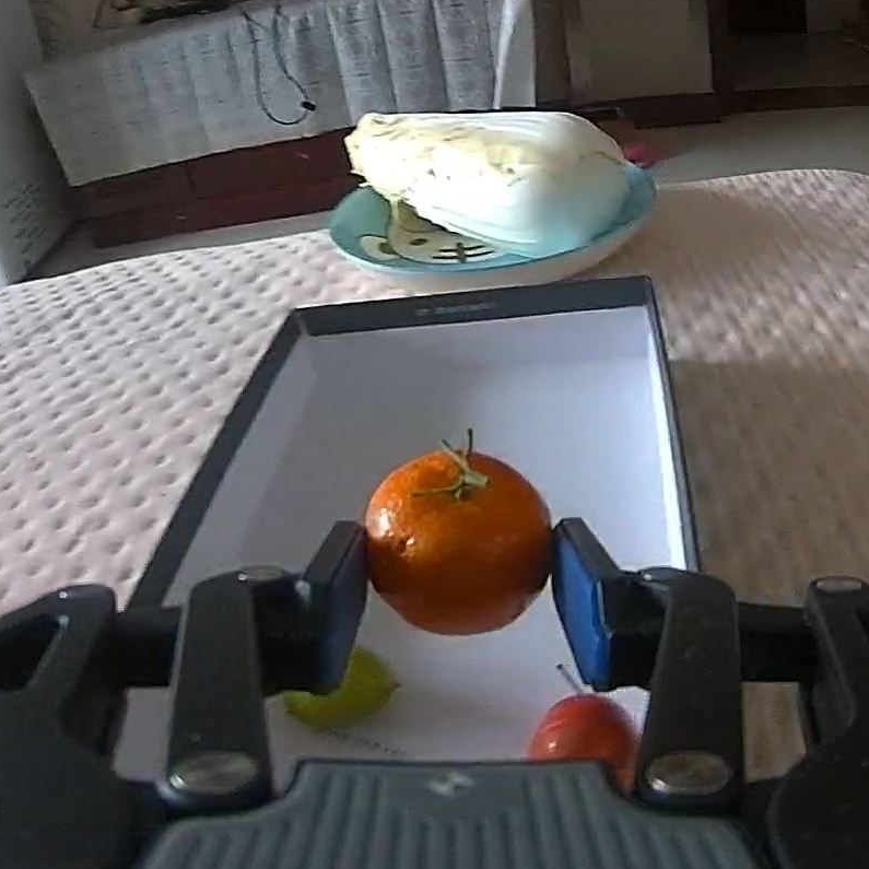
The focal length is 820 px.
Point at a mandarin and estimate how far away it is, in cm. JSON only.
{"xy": [459, 541], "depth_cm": 13.3}
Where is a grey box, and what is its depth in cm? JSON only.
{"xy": [224, 484], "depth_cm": 31.4}
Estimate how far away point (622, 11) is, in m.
2.016
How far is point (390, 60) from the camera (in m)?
1.723
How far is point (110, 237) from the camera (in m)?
1.977
